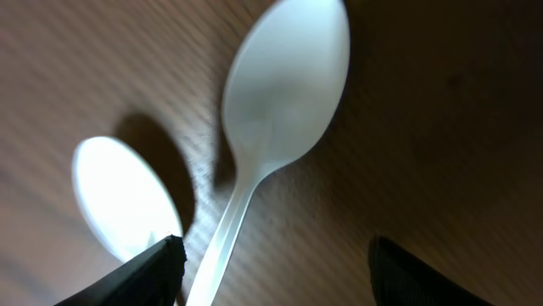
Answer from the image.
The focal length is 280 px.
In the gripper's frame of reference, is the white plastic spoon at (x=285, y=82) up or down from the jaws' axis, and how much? You'd move 5.3 centimetres up.
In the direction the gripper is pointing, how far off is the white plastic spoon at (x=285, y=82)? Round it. Roughly 1 inch.
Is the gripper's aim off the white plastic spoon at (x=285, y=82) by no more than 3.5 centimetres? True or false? false
